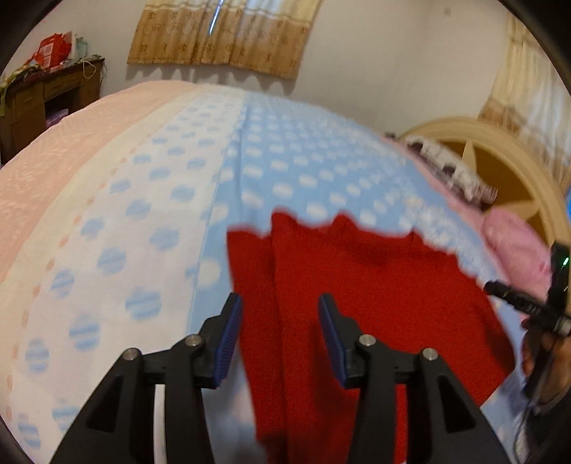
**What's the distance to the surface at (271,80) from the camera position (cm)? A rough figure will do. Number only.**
151

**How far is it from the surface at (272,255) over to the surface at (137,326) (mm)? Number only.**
125

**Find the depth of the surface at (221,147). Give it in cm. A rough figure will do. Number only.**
35

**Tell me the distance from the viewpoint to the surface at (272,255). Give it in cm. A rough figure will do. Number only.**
18

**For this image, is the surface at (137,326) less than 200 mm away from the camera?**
yes

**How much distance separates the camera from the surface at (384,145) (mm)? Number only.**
822

